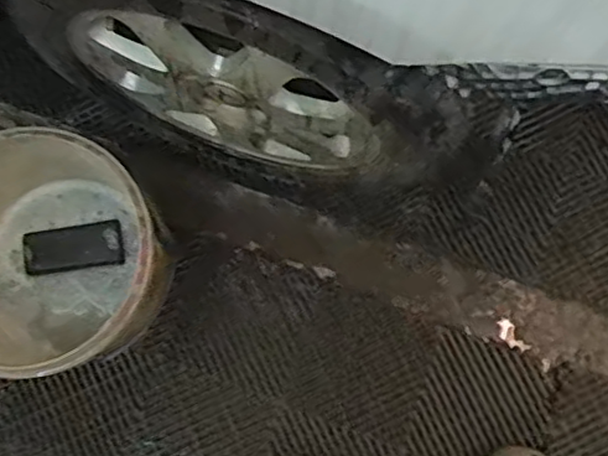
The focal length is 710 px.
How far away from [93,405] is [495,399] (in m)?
0.626

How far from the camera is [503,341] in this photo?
1148mm

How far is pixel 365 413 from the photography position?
3.672 ft

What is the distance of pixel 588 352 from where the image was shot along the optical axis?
1144mm

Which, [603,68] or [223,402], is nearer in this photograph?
[603,68]

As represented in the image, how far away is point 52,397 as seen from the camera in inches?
42.10

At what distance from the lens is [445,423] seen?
3.665 feet

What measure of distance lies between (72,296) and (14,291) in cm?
10.9

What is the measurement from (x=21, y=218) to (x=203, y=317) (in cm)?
31.8

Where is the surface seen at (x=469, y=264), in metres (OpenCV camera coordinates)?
(0.269, 0.059, 1.170)

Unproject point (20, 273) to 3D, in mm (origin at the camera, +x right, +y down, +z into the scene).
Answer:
(-414, 66, 1029)

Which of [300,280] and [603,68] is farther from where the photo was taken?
[300,280]

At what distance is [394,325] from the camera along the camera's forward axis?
115.8 centimetres

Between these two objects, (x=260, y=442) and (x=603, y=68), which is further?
(x=260, y=442)

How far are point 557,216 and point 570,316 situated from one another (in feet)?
0.531

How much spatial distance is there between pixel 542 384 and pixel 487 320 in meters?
0.129

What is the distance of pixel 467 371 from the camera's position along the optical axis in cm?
114.0

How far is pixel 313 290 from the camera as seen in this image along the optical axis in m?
1.164

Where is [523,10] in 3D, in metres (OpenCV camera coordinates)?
(0.150, -0.149, 0.494)

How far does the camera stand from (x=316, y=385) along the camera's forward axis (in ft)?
3.690

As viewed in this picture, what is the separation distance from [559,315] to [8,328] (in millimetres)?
838
